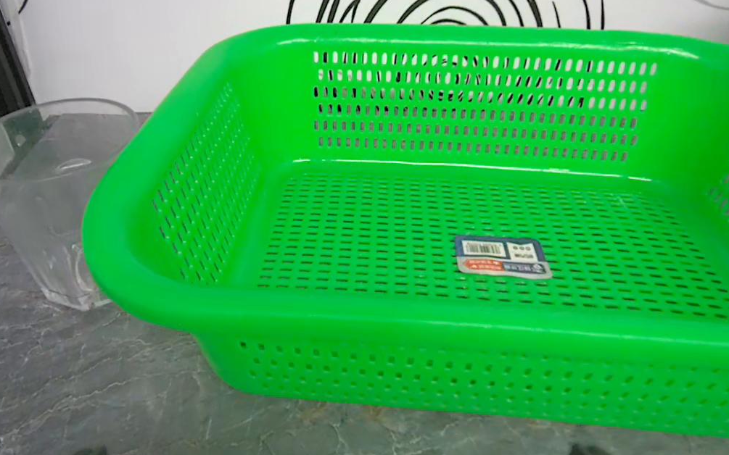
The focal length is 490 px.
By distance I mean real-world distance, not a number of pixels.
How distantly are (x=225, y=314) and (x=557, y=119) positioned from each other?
0.281m

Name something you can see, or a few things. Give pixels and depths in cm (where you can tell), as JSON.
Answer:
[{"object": "clear glass", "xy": [35, 199]}, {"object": "green basket", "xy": [471, 333], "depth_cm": 15.3}]

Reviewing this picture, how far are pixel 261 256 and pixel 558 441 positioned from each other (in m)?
0.182

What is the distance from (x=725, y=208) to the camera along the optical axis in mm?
331

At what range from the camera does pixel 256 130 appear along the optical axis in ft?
1.099

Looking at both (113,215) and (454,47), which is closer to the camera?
(113,215)

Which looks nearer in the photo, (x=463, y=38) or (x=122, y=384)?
(x=122, y=384)

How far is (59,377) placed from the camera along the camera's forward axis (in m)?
0.240

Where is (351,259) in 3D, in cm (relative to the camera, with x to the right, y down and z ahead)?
(-0.9, 1.8, 30.0)

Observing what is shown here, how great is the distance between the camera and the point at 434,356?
18.4 centimetres

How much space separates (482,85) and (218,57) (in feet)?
0.579

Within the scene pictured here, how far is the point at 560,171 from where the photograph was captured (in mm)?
369

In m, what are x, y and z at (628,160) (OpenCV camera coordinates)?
(0.191, -0.047, 0.364)

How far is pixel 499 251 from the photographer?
1.019 feet

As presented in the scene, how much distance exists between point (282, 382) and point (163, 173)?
104 mm

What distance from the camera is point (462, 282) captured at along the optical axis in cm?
29.1

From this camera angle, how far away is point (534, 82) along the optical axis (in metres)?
0.330

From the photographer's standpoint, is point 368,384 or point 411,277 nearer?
point 368,384
